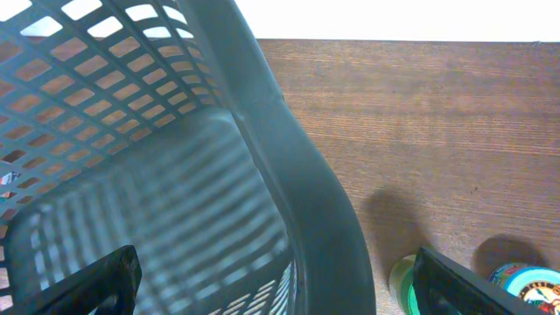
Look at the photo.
> Hey, can you tell whether the blue-topped tin at (528, 284) is left or right of the gripper in this picture?
right
> Which way, left or right, should the green-lidded jar at (402, 282) be dragged across the image to reach the blue-topped tin at (528, 284)?
right
